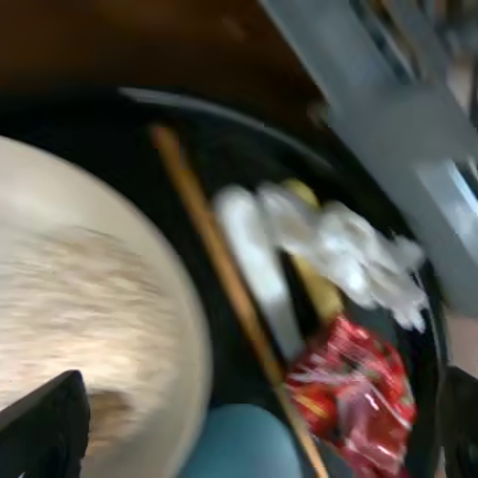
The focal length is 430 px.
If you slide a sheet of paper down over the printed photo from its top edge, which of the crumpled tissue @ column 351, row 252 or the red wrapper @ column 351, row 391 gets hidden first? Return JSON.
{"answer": "the crumpled tissue"}

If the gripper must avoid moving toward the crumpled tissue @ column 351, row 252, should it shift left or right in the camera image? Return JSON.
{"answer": "left"}

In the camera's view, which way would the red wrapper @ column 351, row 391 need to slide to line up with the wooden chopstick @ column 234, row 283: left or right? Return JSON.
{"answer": "left"}

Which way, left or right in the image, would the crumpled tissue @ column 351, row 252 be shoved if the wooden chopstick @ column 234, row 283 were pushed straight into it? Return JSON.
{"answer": "right"}

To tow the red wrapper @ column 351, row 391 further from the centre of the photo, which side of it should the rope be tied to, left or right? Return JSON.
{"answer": "right"}

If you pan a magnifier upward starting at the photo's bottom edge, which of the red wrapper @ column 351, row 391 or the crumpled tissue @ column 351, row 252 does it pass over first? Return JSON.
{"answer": "the red wrapper"}

